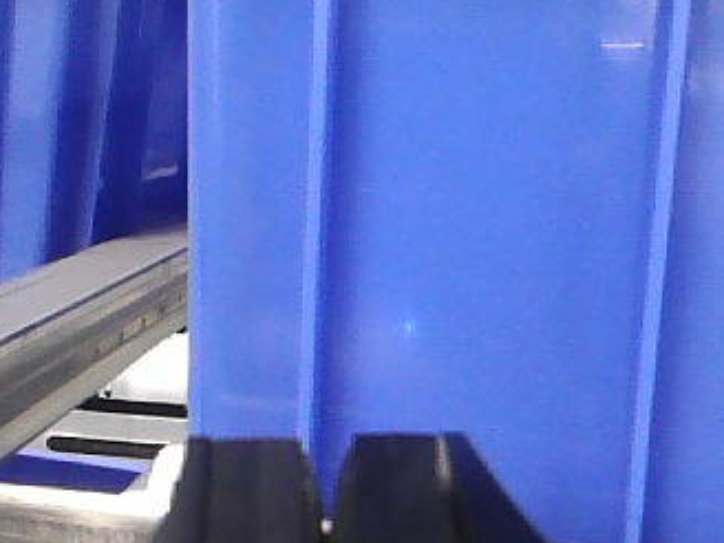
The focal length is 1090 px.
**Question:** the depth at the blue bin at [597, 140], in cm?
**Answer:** 21.2 centimetres

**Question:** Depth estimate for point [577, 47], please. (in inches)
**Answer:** 8.2 inches

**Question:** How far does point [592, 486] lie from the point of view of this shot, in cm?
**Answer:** 22.8 centimetres

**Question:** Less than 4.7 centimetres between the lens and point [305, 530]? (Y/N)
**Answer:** N

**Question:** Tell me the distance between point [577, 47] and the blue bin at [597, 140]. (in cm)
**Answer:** 1.8 centimetres

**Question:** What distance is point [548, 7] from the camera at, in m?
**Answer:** 0.206 metres

